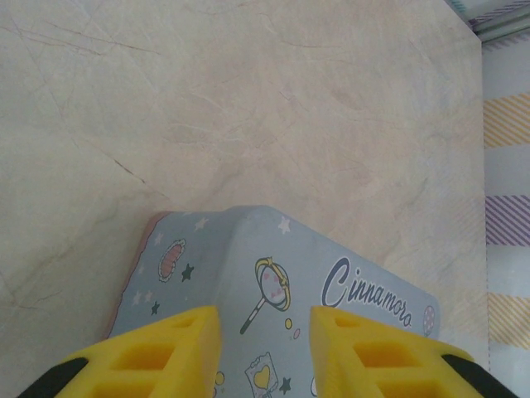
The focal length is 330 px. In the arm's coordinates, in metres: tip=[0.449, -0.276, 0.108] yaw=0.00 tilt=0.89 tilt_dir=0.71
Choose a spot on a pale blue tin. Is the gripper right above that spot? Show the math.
Pale blue tin: pixel (331, 274)
Where the gripper would land: (240, 316)
Error right in the picture: about 0.047 m
Error up in the picture: about 0.008 m
Picture right, in the arm's axes = (cos(yaw), sin(yaw)) = (cos(0.00), sin(0.00)) = (1.000, 0.000)
Picture up, in the arm's axes = (-sin(yaw), cos(yaw)) = (0.000, 1.000)
Move = error right * picture right + error up * picture up = 0.047 * (1.000, 0.000) + 0.008 * (0.000, 1.000) = (0.047, 0.008) m
Target = tip + move = (0.449, -0.276) + (0.047, 0.008) = (0.496, -0.268) m
Distance to move = sqrt(0.047^2 + 0.008^2) = 0.048 m
Lined up (within 0.02 m)? 0.048 >= 0.02, so no
